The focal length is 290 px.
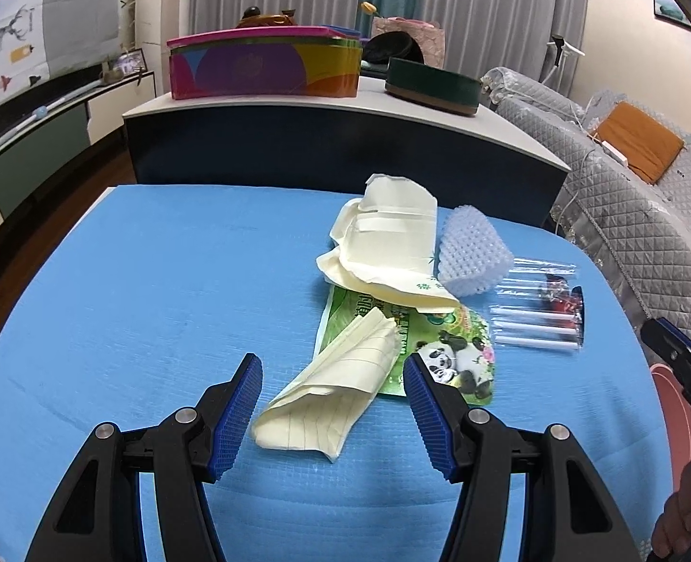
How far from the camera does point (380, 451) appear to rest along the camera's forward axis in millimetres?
142

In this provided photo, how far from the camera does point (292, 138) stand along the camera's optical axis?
0.286 meters

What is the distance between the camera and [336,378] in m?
0.125

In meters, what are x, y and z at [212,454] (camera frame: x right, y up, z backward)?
(-0.034, -0.044, -0.060)

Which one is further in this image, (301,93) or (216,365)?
(301,93)

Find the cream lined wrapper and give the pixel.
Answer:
(334,393)

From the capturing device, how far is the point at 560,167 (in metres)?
0.282

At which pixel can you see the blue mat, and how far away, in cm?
(143, 307), 18.2 cm

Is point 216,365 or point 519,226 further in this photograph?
point 519,226

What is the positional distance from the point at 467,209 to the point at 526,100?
1627mm

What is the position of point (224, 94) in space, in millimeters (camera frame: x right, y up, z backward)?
(-141, 222, -278)

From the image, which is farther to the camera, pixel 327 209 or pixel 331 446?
pixel 327 209

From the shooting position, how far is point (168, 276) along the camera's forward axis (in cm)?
20.6

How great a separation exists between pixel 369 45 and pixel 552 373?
757 millimetres

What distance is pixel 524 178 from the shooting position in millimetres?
298

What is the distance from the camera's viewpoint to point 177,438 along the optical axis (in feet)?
0.196

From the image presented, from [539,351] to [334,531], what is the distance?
0.201m

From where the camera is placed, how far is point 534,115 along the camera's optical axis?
958mm

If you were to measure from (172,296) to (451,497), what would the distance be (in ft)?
0.755
